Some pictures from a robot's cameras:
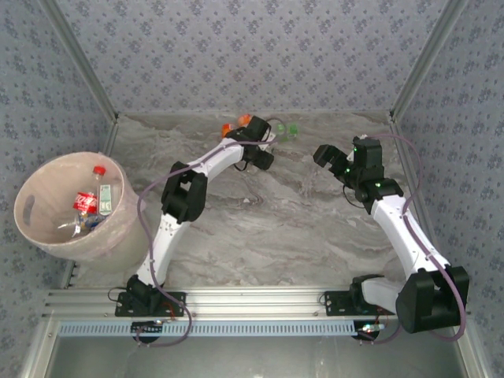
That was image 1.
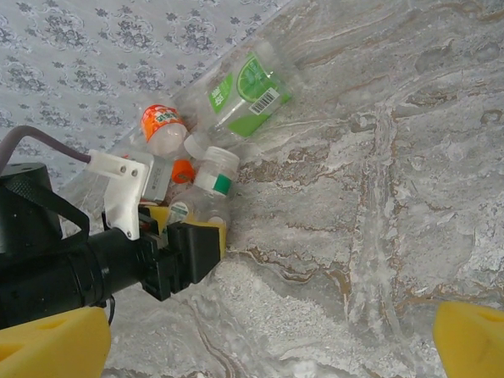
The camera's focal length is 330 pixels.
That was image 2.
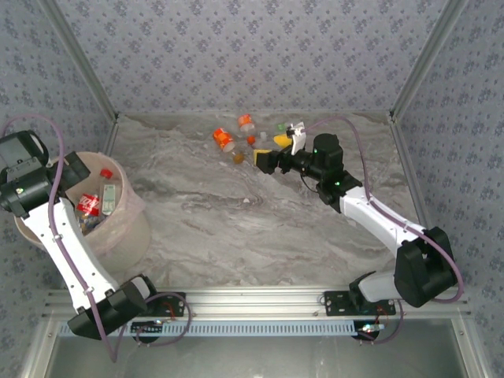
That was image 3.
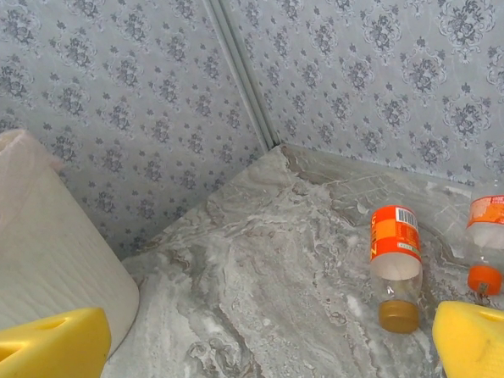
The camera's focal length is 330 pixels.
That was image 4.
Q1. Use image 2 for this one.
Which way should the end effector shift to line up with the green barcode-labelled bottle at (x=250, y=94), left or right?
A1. left

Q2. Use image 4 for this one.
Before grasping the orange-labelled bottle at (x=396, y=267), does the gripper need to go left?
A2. No.

